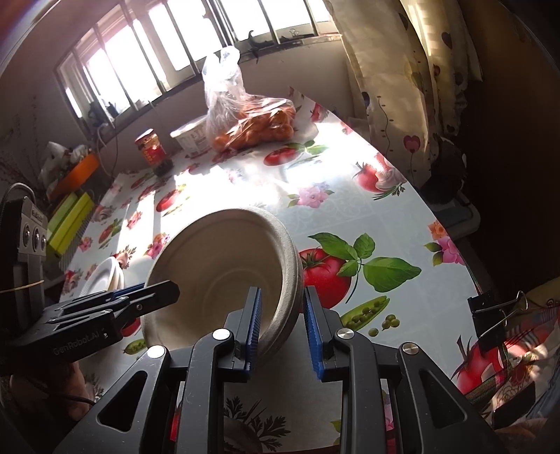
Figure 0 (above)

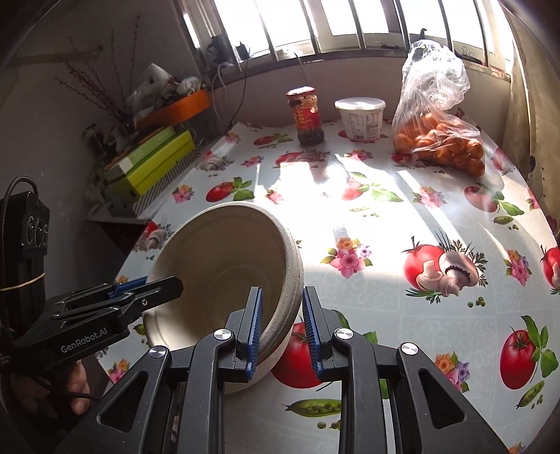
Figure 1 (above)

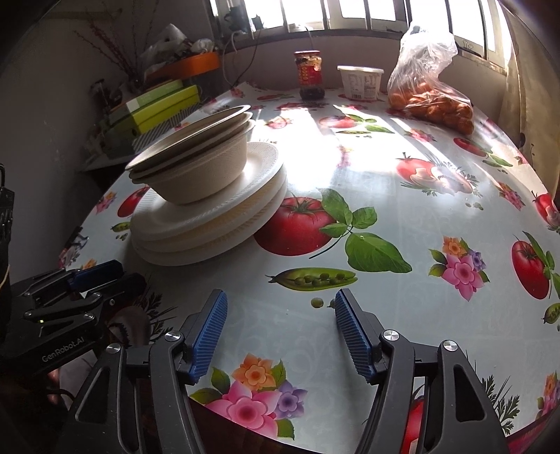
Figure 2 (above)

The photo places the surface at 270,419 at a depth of 82mm.
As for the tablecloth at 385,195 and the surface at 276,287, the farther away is the tablecloth at 385,195.
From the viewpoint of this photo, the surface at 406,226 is 154mm away.
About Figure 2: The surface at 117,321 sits 131mm from the camera.
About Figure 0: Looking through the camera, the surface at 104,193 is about 710mm away.
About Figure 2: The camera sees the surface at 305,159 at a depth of 245mm.
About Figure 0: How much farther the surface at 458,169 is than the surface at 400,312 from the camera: 310mm.
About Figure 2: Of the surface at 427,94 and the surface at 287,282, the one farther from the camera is the surface at 427,94.
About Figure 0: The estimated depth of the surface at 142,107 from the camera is 567mm.
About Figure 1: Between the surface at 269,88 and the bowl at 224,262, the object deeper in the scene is the surface at 269,88.
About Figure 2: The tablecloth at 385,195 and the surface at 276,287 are 131mm apart.
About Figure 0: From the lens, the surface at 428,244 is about 168mm away.
